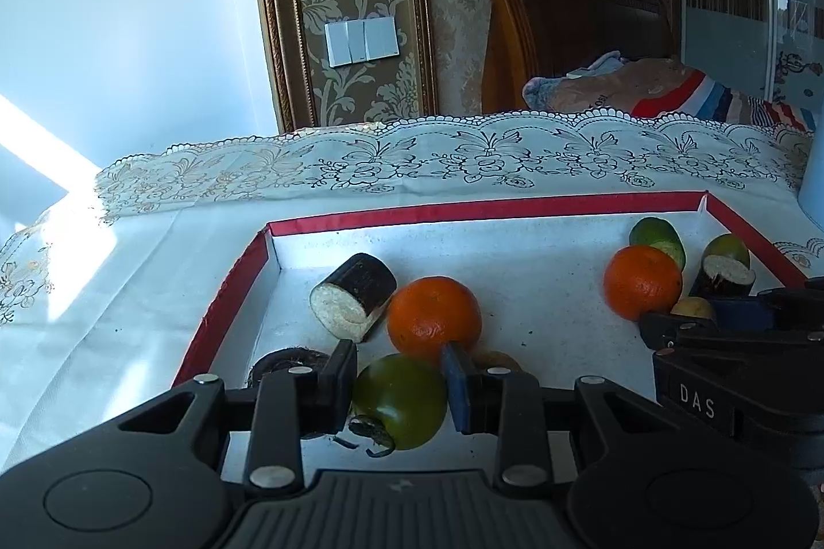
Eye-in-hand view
**Question:** Next: the green fruit @ (399, 390) or the red-rimmed white tray @ (533, 260), which is closer to the camera? Tell me briefly.
**Answer:** The green fruit is nearer the lens.

**Question:** Between the green fruit @ (399, 390) and the red-rimmed white tray @ (533, 260), how far is it? Tell me briefly.
**Answer:** Straight line: 16 cm.

**Question:** What gripper opening do I need for the green fruit @ (399, 390)? Tell me briefly.
**Answer:** 3 cm

